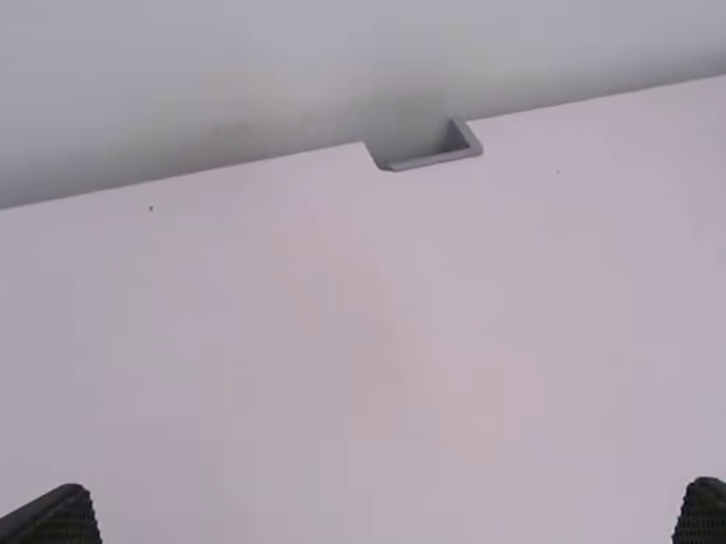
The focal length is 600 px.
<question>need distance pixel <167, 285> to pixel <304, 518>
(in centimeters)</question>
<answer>About 13.0 cm.</answer>
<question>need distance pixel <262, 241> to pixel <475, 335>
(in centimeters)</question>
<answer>About 11.7 cm.</answer>
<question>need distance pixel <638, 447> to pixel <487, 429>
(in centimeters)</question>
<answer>About 6.4 cm.</answer>
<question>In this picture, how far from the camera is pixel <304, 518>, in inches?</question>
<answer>About 8.7 in.</answer>
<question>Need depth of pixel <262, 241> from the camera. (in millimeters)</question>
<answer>About 309 mm.</answer>
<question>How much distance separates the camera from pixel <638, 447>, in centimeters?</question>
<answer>About 24.3 cm.</answer>
